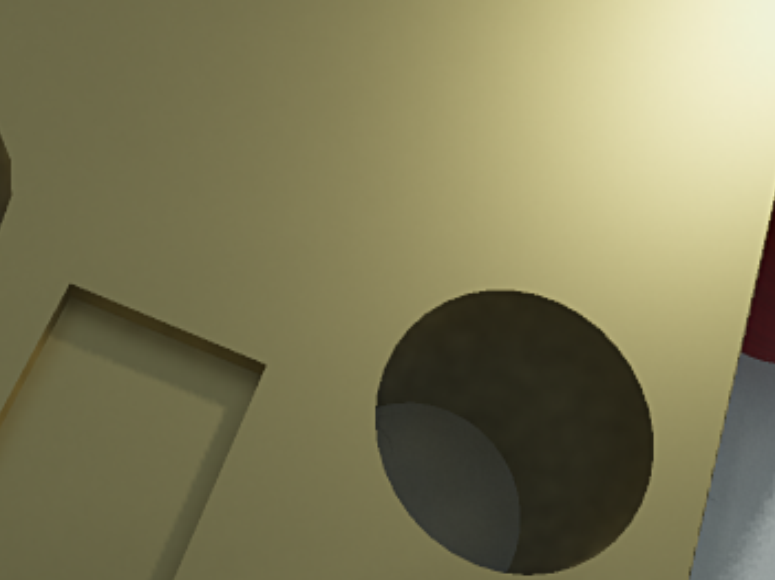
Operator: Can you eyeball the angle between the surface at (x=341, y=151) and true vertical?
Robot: 90°.
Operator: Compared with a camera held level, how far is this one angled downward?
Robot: 64°.
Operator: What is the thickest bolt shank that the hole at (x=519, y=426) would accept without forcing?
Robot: 0.039 m.
